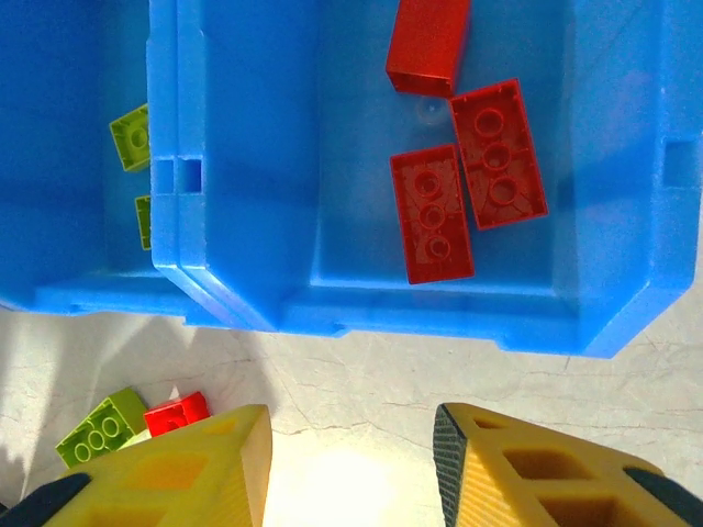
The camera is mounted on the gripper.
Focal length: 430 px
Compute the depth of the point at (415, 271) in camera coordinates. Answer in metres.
0.213 m
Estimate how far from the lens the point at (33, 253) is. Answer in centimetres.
24.2 cm
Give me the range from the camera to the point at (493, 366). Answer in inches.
9.2 in
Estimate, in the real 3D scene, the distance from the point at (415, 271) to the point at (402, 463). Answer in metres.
0.119 m
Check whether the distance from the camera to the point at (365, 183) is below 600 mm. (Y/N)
Y
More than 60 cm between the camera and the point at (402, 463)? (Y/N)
N
